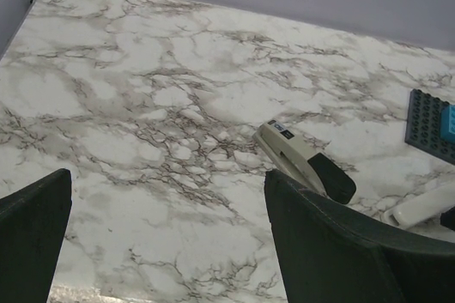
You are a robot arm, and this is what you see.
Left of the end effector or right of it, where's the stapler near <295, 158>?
right
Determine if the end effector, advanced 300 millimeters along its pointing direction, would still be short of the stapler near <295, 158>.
No
